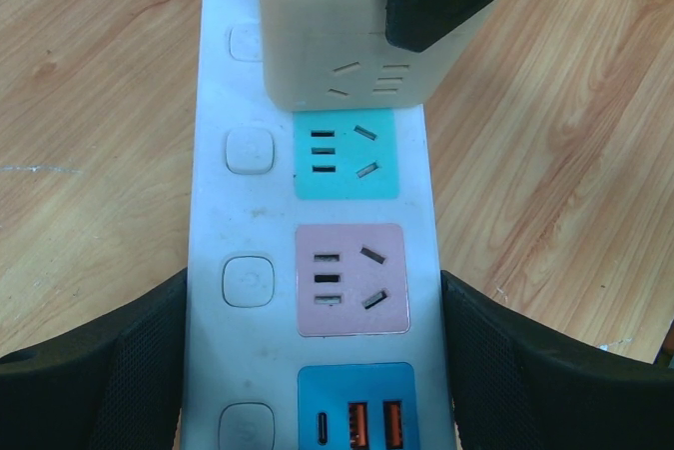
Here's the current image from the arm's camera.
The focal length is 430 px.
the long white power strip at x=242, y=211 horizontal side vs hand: left
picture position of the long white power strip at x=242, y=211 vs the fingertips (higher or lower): higher
